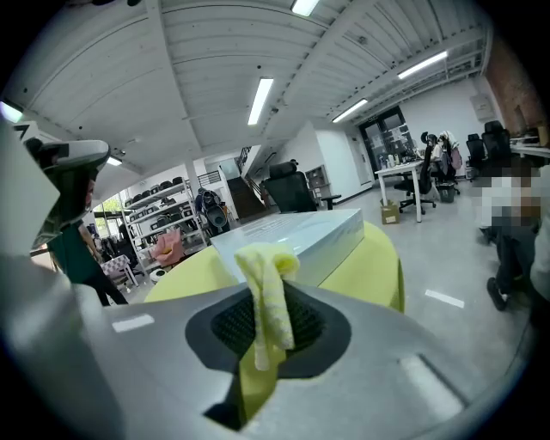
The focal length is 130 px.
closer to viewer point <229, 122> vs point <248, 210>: point <229, 122>
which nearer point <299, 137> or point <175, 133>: point <175, 133>
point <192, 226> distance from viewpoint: 3.2 m
